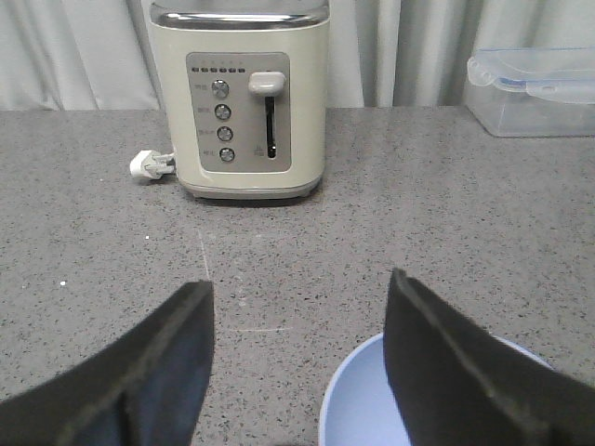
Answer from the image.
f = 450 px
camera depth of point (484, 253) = 39.7 cm
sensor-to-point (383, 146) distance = 56.2 cm
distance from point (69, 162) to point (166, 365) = 51.6 cm
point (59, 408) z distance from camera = 6.4 cm
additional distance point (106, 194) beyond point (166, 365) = 39.3 cm
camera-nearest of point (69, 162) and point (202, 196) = Point (202, 196)
